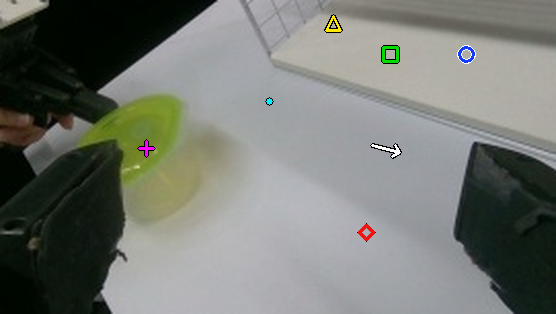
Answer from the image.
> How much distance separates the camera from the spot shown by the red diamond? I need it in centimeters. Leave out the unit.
28.0
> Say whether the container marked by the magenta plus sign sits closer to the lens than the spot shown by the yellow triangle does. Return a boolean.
True
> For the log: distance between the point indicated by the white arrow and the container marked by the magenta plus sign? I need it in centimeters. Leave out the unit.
18.6
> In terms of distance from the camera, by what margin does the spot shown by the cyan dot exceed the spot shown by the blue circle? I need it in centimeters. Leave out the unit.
7.8
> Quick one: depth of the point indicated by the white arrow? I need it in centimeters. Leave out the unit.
31.3
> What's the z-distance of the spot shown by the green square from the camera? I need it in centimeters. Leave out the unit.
36.8
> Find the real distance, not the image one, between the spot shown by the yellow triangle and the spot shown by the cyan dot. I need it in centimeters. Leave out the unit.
10.3
